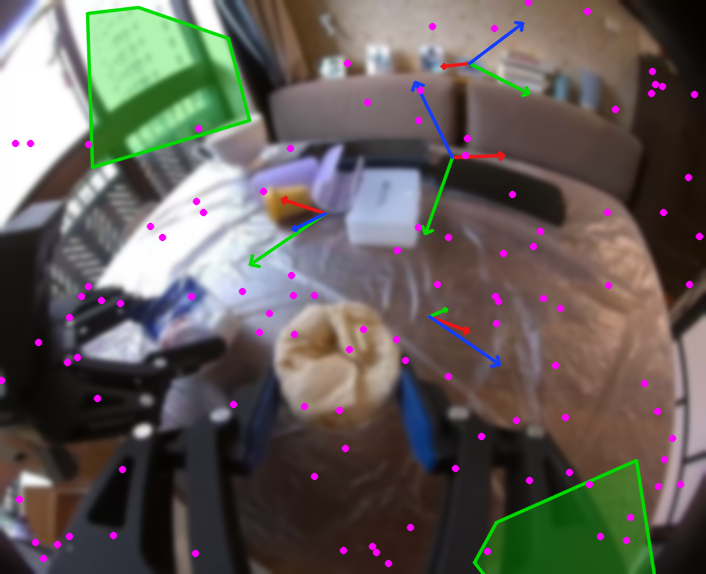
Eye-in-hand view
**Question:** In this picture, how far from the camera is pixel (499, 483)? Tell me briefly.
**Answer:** Roughly 102mm from the viewpoint.

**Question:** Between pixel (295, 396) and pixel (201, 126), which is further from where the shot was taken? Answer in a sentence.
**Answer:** Pixel (201, 126) is the more distant one.

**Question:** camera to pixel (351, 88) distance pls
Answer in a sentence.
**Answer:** Its depth is about 965mm.

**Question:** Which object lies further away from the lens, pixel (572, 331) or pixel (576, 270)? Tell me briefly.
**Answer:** pixel (576, 270)

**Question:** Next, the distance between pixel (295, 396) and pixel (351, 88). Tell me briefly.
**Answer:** Around 1317mm, point to point.

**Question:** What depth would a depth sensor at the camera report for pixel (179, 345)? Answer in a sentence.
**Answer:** That's 134mm.

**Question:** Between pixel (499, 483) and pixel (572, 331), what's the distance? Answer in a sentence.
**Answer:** It comes to 113mm.

